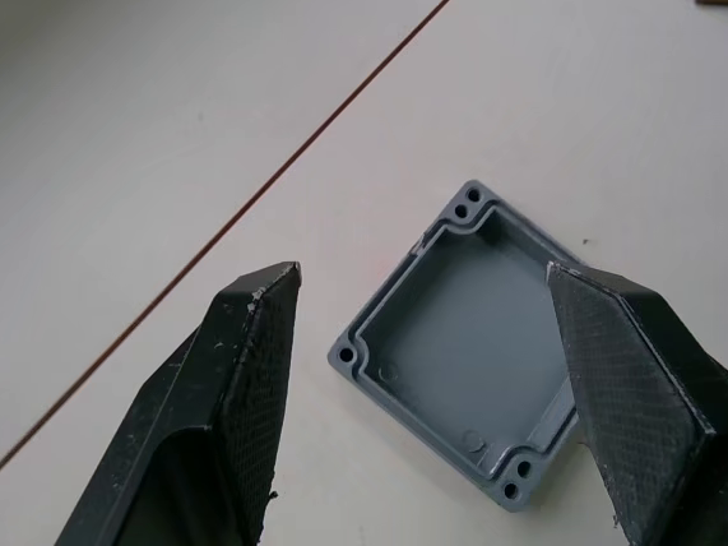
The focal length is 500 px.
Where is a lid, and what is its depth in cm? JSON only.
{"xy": [465, 341], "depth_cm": 15.8}
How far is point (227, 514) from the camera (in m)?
0.06
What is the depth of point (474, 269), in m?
0.17
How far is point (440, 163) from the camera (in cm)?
17.5
